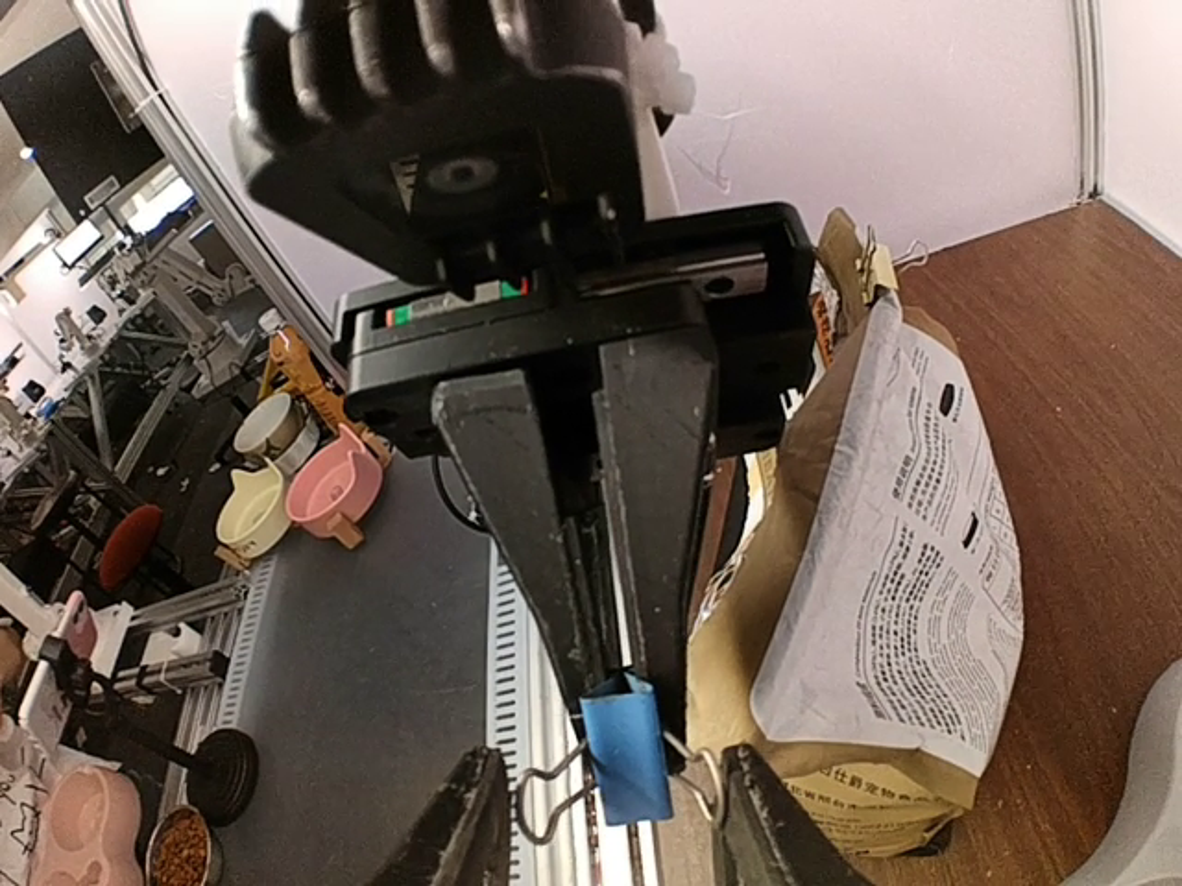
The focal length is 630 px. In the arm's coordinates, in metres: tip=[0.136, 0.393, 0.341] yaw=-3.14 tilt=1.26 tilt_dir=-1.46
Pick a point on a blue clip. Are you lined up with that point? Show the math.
Blue clip: at (625, 742)
Where the gripper would land if it went straight down: (610, 774)
Gap right in the image ≈ 0.004 m
Gap up in the image ≈ 0.005 m
Image right, in the arm's axes = (cos(yaw), sin(yaw)) = (cos(-3.14), sin(-3.14)) = (-1.000, -0.002)
Image up, in the arm's axes = (-sin(yaw), cos(yaw)) = (0.002, -1.000)
Move = gap right × image right + gap up × image up = 0.004 × (-1.000, -0.002) + 0.005 × (0.002, -1.000) = (-0.004, -0.005) m
Goal = tip + move = (0.136, 0.393) + (-0.004, -0.005) = (0.132, 0.388) m
Length of the move = √((-0.004)² + (-0.005)²) = 0.006 m
Lined up (within 0.02 m)? 0.006 < 0.02, so yes
